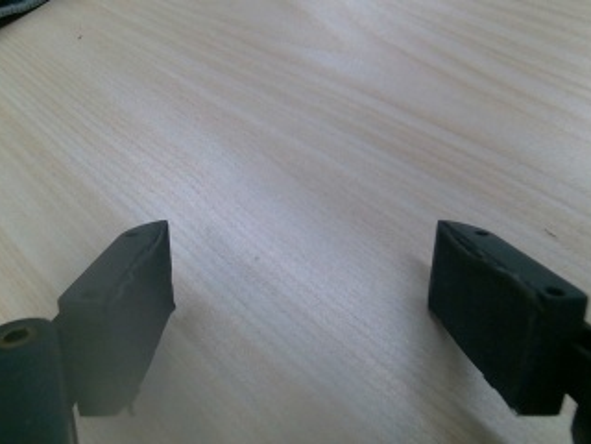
- If I'm looking through this camera, how far away is pixel [446, 256], in millimeters?
- about 86 millimetres
- If I'm looking through this camera, how far away is pixel [191, 283], in millimeters?
- about 112 millimetres
- If I'm looking through this camera, how far away is pixel [26, 43], in millimeters?
- about 167 millimetres
- If I'm looking through this camera, how far away is pixel [183, 337], in millimeters?
- about 105 millimetres
- If I'm looking through this camera, how far away is pixel [19, 148], in millimeters?
- about 138 millimetres
- If I'm looking through this camera, how far away is pixel [12, 263], in millimeters?
- about 116 millimetres
